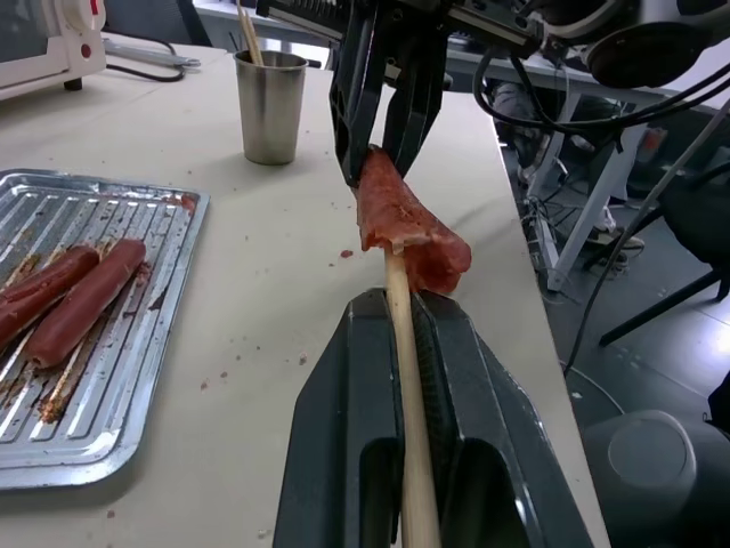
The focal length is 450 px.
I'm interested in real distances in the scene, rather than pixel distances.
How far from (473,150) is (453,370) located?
0.492m

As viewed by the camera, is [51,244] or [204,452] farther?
[51,244]

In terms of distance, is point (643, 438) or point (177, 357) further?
point (643, 438)

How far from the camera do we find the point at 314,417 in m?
0.064

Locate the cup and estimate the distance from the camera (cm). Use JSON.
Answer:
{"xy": [272, 105], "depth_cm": 38.1}

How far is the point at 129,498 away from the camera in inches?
6.42

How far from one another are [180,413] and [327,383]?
0.151 m

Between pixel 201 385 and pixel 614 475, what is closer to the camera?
pixel 201 385

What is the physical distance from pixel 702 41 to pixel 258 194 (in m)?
0.305

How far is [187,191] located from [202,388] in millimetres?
176

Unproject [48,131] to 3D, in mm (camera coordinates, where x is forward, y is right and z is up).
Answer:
(414, -289, 136)

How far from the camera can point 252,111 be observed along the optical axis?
1.270 feet

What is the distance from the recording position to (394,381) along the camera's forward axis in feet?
0.216

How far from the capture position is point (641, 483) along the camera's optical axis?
324 mm

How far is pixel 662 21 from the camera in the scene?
0.236 meters

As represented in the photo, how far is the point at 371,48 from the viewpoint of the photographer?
159 millimetres

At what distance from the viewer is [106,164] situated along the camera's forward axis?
36.9cm

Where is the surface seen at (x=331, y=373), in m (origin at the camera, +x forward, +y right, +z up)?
(0.071, -0.005, -0.015)

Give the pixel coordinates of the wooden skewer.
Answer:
(405,400)
